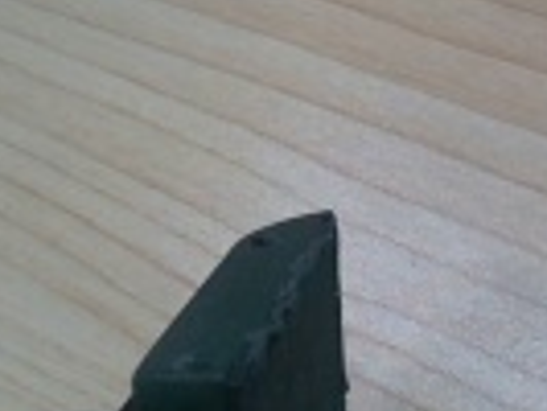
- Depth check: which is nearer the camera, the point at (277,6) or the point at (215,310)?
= point at (215,310)
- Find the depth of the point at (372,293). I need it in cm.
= 13
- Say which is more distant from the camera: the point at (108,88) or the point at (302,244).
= point at (108,88)
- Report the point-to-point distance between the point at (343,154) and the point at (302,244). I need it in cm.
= 5
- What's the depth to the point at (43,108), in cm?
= 17
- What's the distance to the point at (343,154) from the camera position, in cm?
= 14
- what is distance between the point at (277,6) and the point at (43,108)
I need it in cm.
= 4
